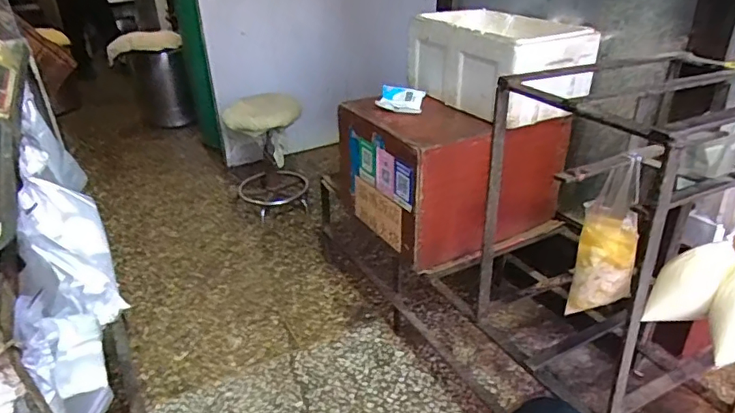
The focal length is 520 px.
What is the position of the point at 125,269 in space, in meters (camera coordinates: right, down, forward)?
(-0.893, 0.233, 1.904)

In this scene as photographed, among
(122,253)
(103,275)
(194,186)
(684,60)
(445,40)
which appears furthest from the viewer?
(194,186)

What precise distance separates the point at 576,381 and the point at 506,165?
2.126ft

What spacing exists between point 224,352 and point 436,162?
0.886 meters

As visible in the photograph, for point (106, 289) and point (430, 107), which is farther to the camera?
point (430, 107)

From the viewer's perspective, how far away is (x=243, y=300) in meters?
1.756

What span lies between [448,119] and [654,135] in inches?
26.35

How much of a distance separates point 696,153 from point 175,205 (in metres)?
1.971

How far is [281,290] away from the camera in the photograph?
5.814ft

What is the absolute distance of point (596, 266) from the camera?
3.197ft

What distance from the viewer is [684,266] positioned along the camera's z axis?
888 millimetres

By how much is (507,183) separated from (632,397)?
0.663 meters

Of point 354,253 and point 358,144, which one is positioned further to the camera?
point 354,253

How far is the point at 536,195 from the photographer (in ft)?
4.990

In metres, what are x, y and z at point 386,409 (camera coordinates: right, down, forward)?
(0.051, 0.536, 1.362)

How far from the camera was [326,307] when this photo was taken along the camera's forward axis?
1.713m

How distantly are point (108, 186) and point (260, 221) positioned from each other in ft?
2.916

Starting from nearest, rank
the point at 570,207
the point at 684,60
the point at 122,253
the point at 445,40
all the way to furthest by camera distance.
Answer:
the point at 684,60 → the point at 445,40 → the point at 570,207 → the point at 122,253

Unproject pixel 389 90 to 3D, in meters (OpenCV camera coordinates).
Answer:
(0.061, -0.316, 1.408)

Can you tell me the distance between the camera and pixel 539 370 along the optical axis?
1.025m

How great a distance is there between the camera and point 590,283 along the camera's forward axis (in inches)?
39.02

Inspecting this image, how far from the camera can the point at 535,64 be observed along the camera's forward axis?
1.226 meters

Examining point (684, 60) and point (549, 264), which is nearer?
point (684, 60)
